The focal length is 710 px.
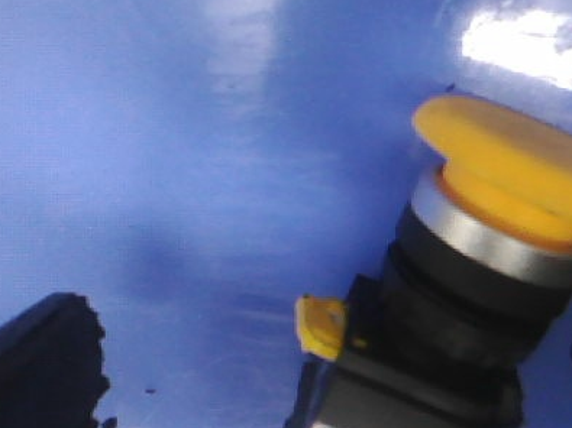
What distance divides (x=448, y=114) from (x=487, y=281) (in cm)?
2.7

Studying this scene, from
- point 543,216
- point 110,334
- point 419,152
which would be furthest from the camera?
point 110,334

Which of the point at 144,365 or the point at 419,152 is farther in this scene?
the point at 144,365

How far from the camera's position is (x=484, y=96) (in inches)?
4.87

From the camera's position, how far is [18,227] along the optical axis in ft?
0.477

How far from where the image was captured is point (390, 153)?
0.424ft

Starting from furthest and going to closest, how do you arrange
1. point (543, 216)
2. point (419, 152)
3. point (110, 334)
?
point (110, 334) → point (419, 152) → point (543, 216)

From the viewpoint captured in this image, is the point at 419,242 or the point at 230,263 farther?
the point at 230,263

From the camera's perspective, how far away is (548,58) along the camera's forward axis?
0.394ft

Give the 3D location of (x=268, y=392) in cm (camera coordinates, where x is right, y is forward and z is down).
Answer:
(-0.3, 14.7, 3.6)

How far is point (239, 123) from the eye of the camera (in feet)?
0.434

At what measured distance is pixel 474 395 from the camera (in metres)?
0.111

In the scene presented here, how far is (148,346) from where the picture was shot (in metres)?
0.149

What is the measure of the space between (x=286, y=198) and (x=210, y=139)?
0.018 metres

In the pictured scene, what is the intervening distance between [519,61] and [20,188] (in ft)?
0.319

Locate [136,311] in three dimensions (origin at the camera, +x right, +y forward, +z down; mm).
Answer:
(-30, 147, 19)

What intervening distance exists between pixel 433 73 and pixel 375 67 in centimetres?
1.0

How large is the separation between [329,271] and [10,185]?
2.52 inches

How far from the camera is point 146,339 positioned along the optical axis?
148 mm

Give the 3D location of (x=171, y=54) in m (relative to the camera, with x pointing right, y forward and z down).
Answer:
(-0.021, 0.131, -0.029)

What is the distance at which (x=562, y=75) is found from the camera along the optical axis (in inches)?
4.74

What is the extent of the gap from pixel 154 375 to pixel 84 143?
0.161 feet

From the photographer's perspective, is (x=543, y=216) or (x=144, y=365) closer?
(x=543, y=216)
